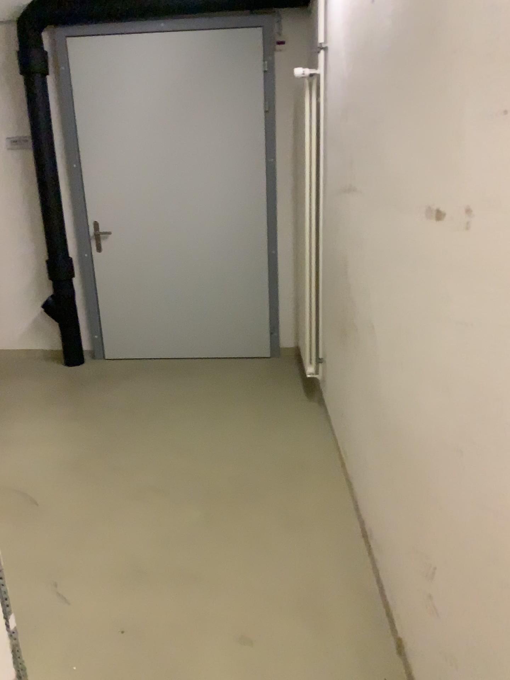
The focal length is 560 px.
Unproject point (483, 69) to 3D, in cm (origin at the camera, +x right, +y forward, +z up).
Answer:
(40, 97, 46)

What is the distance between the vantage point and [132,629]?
1843mm

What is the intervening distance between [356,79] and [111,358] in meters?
3.04

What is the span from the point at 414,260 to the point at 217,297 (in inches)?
115

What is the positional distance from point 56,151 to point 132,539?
9.56ft

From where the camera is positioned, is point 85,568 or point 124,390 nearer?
point 85,568

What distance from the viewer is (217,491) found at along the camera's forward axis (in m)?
2.63

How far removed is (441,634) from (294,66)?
356 cm

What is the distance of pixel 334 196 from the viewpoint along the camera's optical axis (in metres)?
2.68

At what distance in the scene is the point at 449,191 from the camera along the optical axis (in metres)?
1.17

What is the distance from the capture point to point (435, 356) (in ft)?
4.30

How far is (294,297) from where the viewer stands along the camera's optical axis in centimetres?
425

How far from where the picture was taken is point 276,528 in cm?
235

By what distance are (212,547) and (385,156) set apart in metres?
1.60

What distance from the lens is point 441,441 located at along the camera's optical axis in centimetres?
129

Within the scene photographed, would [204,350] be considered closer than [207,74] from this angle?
No

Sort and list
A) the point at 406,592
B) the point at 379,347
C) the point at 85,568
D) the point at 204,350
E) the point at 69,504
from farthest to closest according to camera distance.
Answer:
the point at 204,350 > the point at 69,504 > the point at 85,568 > the point at 379,347 > the point at 406,592

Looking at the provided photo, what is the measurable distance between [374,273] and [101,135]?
282 cm

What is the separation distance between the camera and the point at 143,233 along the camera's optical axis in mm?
4188

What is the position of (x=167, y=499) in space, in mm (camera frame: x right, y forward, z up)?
(-400, 2578, -772)

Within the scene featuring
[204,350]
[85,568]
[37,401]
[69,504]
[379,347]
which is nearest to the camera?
[379,347]

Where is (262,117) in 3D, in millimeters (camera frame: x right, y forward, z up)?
(64, 3900, 1510)

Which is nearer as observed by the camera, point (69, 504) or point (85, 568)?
point (85, 568)
